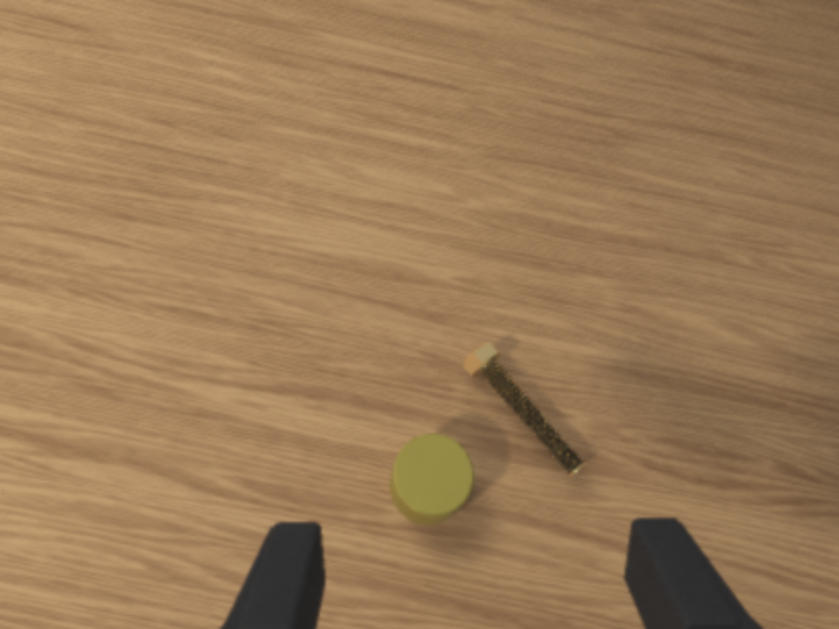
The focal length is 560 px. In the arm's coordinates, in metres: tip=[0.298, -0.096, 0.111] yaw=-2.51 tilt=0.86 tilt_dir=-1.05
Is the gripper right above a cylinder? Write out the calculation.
Cylinder: at (431, 479)
Where the gripper would land, going straight down: (409, 587)
Offset right in the picture ≈ 0.007 m
Offset up in the picture ≈ 0.042 m
Picture right, in the arm's axes = (cos(yaw), sin(yaw)) = (cos(-2.51), sin(-2.51)) = (-0.807, -0.590)
Picture up, in the arm's axes = (-sin(yaw), cos(yaw)) = (0.590, -0.807)
Move = offset right · picture right + offset up · picture up = 0.007 · (-0.807, -0.590) + 0.042 · (0.590, -0.807) = (0.019, -0.038) m
Goal = tip + move = (0.298, -0.096) + (0.019, -0.038) = (0.317, -0.134) m
Distance to move = √(0.019² + (-0.038)²) = 0.042 m
Lined up (within 0.02 m)? 0.042 ≥ 0.02, so no
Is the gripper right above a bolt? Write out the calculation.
Bolt: at (520, 405)
Where the gripper would land, going straight down: (409, 587)
Offset right in the picture ≈ 0.055 m
Offset up in the picture ≈ 0.081 m
Picture right, in the arm's axes = (cos(yaw), sin(yaw)) = (cos(-2.51), sin(-2.51)) = (-0.807, -0.590)
Picture up, in the arm's axes = (-sin(yaw), cos(yaw)) = (0.590, -0.807)
Move = offset right · picture right + offset up · picture up = 0.055 · (-0.807, -0.590) + 0.081 · (0.590, -0.807) = (0.003, -0.098) m
Goal = tip + move = (0.298, -0.096) + (0.003, -0.098) = (0.301, -0.194) m
Distance to move = √(0.003² + (-0.098)²) = 0.098 m
Lined up (within 0.02 m)? 0.098 ≥ 0.02, so no
